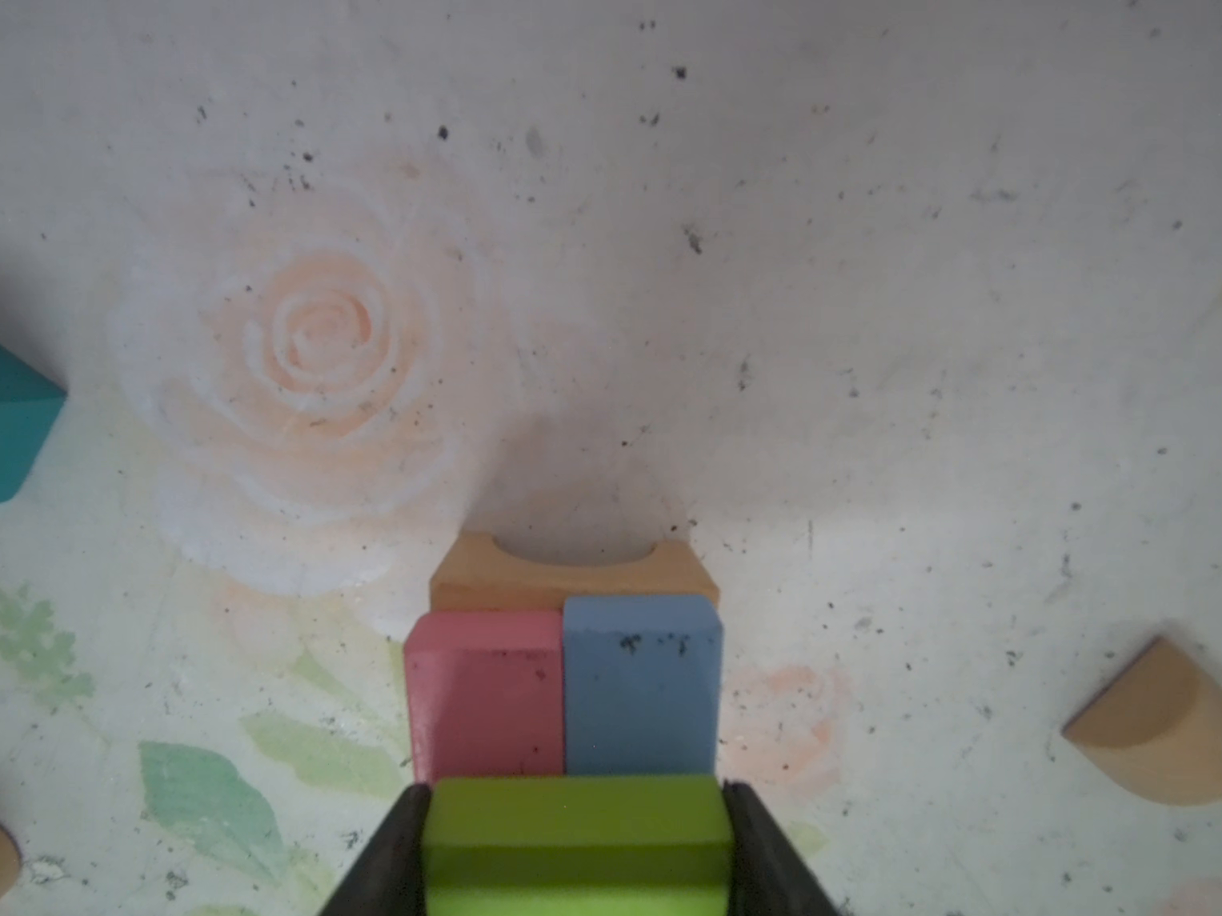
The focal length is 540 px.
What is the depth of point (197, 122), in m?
0.114
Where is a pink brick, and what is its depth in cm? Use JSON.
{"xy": [484, 662], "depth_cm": 9.6}
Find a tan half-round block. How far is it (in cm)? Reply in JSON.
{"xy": [1167, 734], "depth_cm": 13.4}
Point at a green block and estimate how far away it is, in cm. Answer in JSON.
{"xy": [564, 865], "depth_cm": 8.2}
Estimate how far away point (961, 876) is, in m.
0.164
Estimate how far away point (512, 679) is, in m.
0.097
